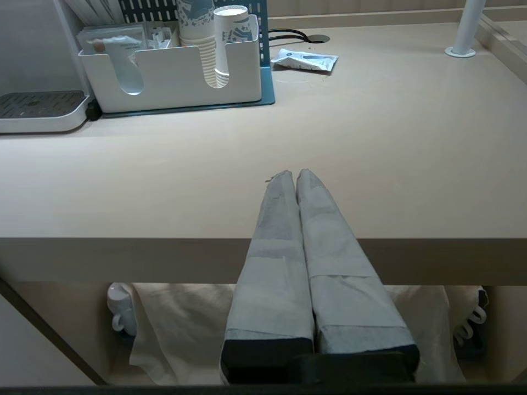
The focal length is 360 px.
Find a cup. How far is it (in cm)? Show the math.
Location: (233, 29)
Edges: (215, 40), (253, 38)
Size in the image = sqrt((253 - 215)**2 + (40 - 38)**2) = 38 px
Physical size ~ 5.9 cm
Distance from the camera = focal length * physical size / size in the image = 360 * 5.9 / 38 = 55.9 cm
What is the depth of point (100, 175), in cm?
50.3
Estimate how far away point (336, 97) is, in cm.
62.3
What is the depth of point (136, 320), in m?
0.76
